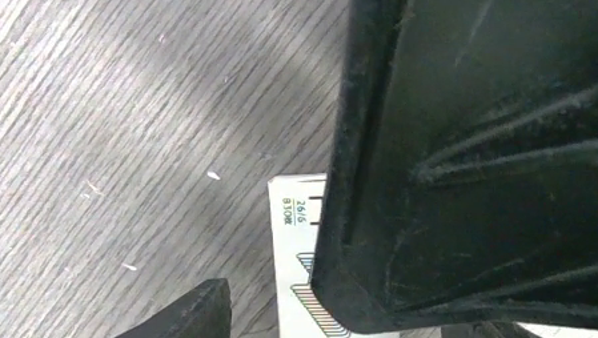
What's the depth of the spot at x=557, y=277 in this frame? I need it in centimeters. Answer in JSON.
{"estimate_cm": 6.6}
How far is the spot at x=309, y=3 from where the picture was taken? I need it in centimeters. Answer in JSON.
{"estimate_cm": 14.8}
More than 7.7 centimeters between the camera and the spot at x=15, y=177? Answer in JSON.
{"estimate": true}
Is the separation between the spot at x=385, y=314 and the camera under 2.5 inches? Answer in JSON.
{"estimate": false}
